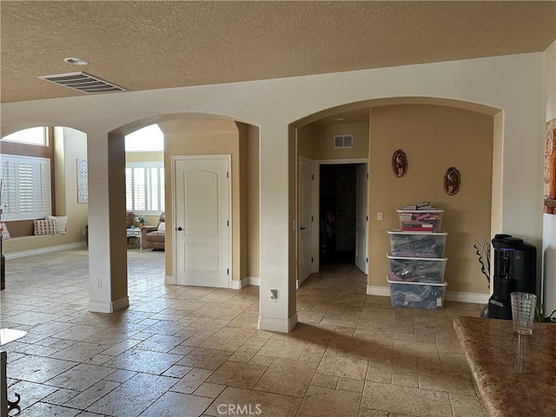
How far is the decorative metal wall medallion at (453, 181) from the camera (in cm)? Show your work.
Endpoints: (452, 166), (452, 195)
Actual span ≈ 39.6 cm
Span in pixels = 195 − 166 = 29 px
Focal length ≈ 380 px
Distance from the camera = focal length × actual span ÷ span in pixels = 380 × 39.6 ÷ 29 = 518.9 cm
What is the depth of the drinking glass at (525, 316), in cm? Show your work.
Endpoints: (523, 292), (523, 334)
Actual span ≈ 17.7 cm
Span in pixels = 334 − 292 = 42 px
Distance from the camera = focal length × actual span ÷ span in pixels = 380 × 17.7 ÷ 42 = 160.1 cm
